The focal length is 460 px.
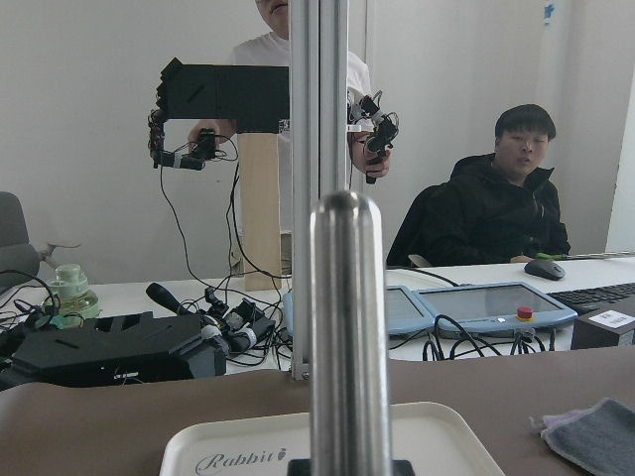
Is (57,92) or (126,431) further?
(57,92)

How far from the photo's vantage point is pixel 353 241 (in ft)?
0.331

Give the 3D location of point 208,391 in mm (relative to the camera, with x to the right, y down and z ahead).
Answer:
(-133, 183, 561)

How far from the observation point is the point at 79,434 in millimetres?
484

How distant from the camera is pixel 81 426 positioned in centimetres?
49.6

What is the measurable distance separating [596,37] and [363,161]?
1.463 metres

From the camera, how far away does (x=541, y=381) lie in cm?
58.4

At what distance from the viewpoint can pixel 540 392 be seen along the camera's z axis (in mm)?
560

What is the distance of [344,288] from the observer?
0.322 ft

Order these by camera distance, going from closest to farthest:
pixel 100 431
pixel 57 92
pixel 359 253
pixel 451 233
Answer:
pixel 359 253 < pixel 100 431 < pixel 451 233 < pixel 57 92

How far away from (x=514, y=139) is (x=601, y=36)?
0.858m

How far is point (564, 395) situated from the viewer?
55.3 centimetres

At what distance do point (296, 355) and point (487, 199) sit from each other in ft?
4.296

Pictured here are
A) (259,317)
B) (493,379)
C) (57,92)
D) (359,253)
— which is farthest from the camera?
(57,92)

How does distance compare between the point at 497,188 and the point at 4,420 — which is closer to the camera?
the point at 4,420

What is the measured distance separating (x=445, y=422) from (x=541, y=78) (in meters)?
2.261

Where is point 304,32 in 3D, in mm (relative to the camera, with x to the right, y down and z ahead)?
(-14, -215, 476)

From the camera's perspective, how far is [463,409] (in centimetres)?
52.8

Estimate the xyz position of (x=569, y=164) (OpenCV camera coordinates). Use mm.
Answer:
(1195, -365, 2196)

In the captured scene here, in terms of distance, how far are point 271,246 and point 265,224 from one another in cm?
5.8

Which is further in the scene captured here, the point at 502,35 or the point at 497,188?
the point at 502,35

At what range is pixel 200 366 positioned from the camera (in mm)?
642
